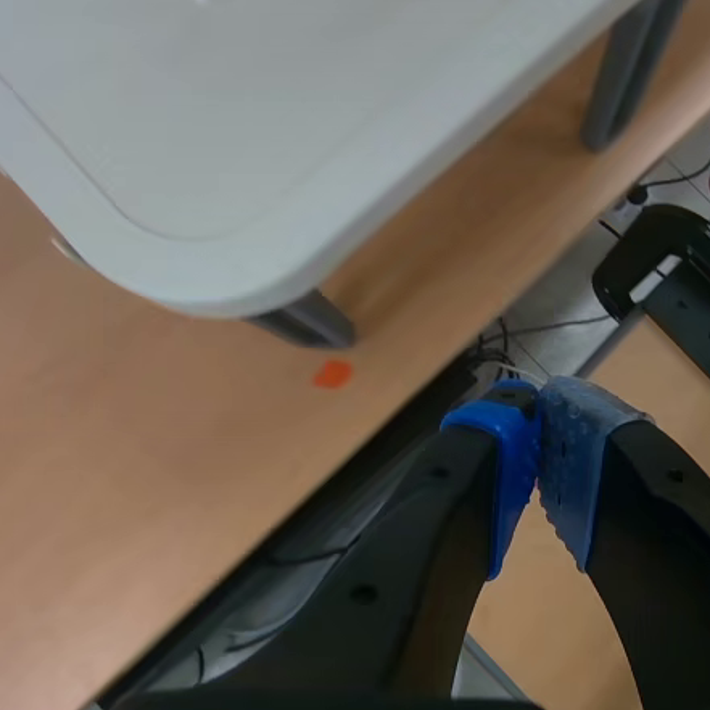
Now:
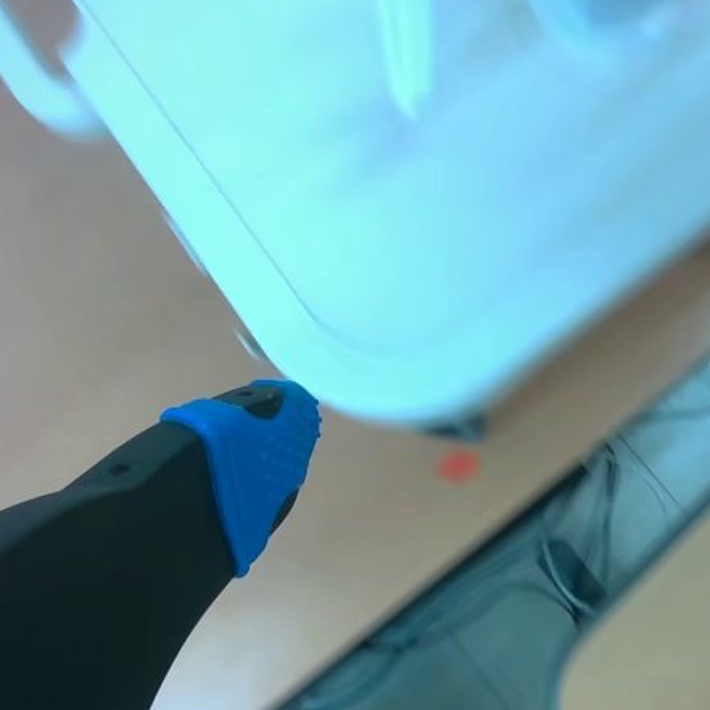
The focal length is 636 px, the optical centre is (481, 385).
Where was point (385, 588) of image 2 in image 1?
[273, 497]
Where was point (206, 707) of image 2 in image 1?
[107, 629]
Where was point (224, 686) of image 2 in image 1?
[123, 607]
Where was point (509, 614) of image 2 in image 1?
hidden
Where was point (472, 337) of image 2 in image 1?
[283, 222]
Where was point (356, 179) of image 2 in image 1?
[151, 68]
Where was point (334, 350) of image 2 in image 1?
[143, 242]
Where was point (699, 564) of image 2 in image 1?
hidden
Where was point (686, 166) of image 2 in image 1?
[480, 43]
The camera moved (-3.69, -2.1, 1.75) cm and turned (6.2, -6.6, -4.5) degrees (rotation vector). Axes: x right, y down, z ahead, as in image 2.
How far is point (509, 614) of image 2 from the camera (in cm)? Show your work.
Match in image 1: hidden, so can't triangulate
Depth ≈ 110.1 cm
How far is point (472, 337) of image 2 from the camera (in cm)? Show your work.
Match in image 1: (283, 222)
Lens distortion: small
Corrected for the turn = (283, 222) rotated by (-6.2, 6.6, 4.5) degrees = (374, 286)
Parallax in x = 374 - 472 = -98 px
Pixels from centre = 374 - 481 = -107 px
Depth = (focal length * move right - pixels from centre * move ahead) / parallax = (636 * (-3.69) - (-107) * 1.75) / (-98) = (-2346.84 - (-187.25)) / (-98) = -2159.59 / (-98) = 22.0 cm
